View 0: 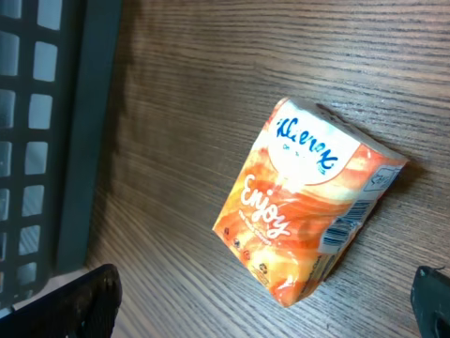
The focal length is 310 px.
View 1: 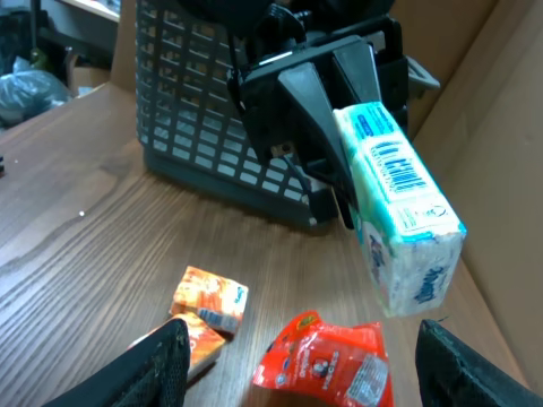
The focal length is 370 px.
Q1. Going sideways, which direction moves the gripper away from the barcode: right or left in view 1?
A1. Left.

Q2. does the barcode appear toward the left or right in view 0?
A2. Right.

